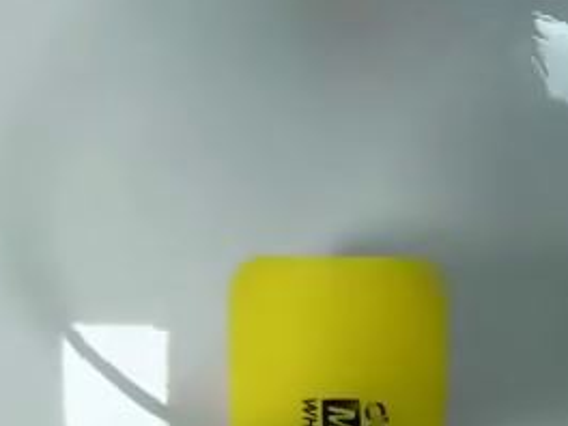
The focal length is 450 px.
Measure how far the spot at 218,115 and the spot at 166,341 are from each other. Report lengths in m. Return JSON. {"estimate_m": 0.090}
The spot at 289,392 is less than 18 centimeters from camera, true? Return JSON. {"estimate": true}
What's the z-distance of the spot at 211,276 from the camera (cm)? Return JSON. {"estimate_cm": 16.7}
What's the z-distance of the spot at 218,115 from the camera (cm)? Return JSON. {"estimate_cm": 17.9}
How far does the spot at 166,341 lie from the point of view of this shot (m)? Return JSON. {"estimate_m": 0.163}
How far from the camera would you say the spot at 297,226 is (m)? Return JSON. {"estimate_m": 0.168}
